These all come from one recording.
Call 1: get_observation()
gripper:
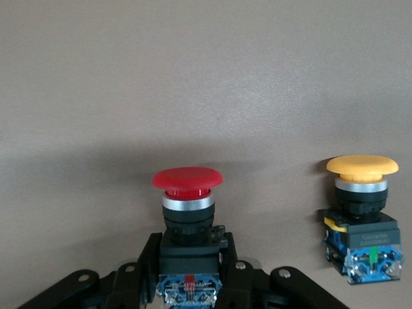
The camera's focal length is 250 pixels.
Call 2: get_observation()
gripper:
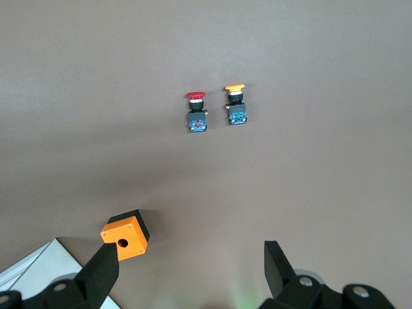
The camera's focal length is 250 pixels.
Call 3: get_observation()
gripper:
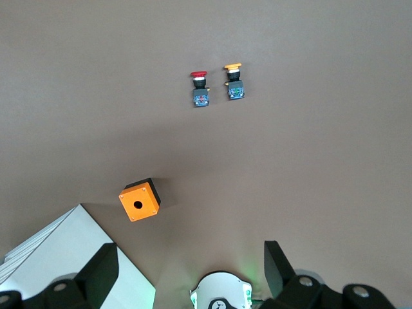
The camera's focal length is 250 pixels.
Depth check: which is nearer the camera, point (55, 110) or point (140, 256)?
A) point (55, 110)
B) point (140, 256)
A
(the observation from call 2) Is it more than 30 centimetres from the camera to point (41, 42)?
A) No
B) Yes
B
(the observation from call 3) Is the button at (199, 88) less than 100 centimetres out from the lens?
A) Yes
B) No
A
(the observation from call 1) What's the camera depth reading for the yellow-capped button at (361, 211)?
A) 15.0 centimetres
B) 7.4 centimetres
A
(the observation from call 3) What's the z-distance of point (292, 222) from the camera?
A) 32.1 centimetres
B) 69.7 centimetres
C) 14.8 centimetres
B
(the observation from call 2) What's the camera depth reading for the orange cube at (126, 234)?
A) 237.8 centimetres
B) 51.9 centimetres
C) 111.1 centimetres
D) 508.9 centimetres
B
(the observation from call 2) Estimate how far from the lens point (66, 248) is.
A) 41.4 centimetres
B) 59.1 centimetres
B
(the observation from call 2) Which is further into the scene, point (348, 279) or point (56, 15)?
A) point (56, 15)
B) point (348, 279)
B
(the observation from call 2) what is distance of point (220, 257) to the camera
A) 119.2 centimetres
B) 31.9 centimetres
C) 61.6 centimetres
C
